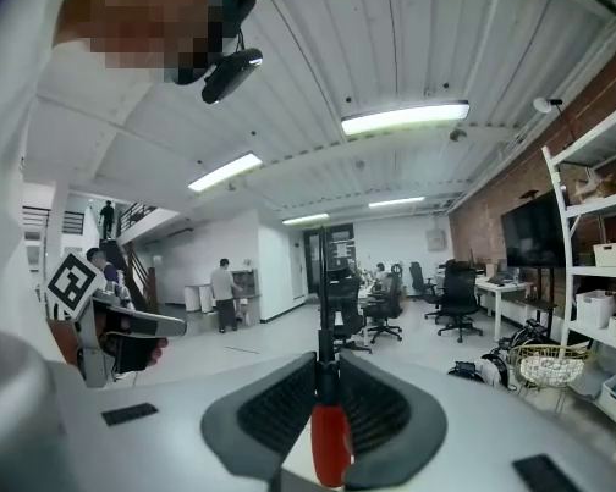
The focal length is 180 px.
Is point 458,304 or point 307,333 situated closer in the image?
point 458,304

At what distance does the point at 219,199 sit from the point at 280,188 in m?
1.211

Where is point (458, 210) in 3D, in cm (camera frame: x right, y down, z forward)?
(359.0, -93.5, 360.4)

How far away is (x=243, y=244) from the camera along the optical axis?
4150mm

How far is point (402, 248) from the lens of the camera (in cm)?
467.3

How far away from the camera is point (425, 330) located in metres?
2.359

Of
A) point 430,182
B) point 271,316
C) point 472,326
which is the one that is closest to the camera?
point 472,326

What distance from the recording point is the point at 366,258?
505.6 centimetres

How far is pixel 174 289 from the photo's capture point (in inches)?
198.78

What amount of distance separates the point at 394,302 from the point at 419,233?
9.902ft

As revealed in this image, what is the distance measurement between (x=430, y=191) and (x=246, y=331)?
4.761 meters

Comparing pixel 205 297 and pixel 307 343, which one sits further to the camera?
pixel 205 297

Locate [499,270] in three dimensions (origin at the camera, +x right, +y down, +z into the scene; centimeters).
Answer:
(276.3, 29.9, 186.4)

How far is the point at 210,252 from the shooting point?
4.524 metres

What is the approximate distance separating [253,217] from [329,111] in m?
2.852

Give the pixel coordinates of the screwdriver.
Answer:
[328,438]

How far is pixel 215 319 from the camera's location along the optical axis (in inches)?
147.81

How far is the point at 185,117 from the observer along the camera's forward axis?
1.570m
